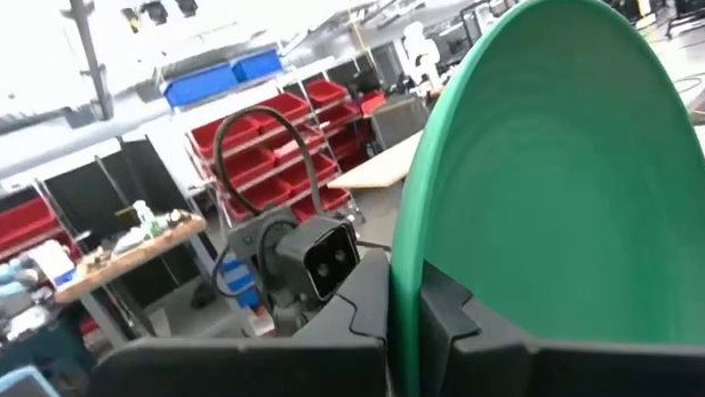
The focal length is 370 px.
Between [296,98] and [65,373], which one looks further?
[296,98]

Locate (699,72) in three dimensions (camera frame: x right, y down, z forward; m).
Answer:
(3.094, -1.119, 3.201)

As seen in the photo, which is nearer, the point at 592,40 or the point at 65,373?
the point at 592,40

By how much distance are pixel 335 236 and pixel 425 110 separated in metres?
3.159

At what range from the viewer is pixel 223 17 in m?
3.892

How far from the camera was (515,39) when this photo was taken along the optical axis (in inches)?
5.37

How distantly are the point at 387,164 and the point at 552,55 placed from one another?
223.7cm

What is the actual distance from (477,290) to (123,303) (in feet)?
9.868

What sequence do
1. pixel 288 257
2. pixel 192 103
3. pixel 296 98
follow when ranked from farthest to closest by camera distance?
pixel 296 98 > pixel 192 103 > pixel 288 257

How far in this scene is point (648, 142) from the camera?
18.2 cm

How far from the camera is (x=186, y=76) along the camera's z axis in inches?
117.59

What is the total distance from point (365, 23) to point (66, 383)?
15.799 feet

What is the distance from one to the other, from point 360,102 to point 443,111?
4253 millimetres

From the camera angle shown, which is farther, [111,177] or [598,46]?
[111,177]

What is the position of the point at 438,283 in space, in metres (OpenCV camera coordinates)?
(0.018, 0.018, 0.077)

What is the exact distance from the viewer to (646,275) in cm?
18.1

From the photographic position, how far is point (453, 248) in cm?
13.2

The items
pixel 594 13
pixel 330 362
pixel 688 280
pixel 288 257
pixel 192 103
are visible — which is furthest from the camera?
pixel 192 103

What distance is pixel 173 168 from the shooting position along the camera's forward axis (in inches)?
141.69

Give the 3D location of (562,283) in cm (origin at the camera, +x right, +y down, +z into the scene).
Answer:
(9.5, 3.8, 16.4)

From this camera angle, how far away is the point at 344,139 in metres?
4.350

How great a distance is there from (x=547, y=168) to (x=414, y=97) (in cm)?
324.7

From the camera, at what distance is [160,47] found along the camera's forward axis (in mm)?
3630
